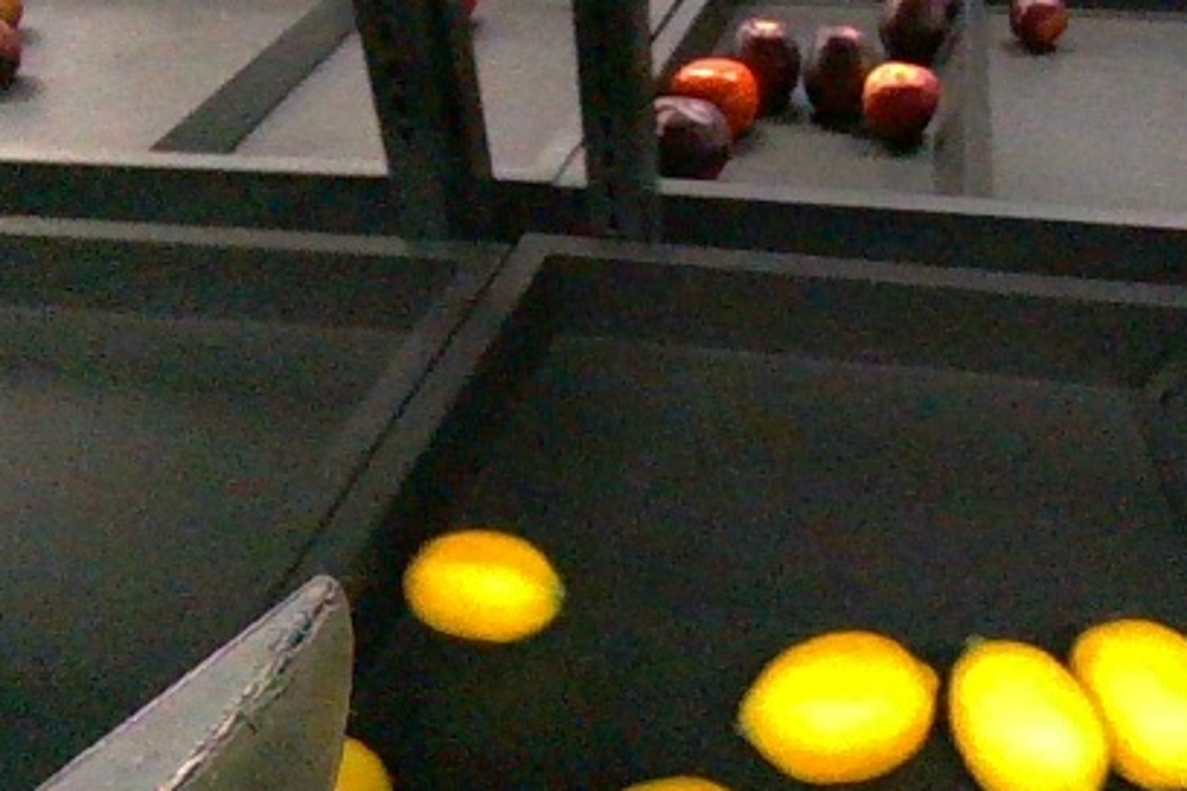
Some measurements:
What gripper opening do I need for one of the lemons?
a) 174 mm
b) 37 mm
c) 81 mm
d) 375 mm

c) 81 mm

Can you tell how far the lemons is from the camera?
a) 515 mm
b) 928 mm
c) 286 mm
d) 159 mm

a) 515 mm

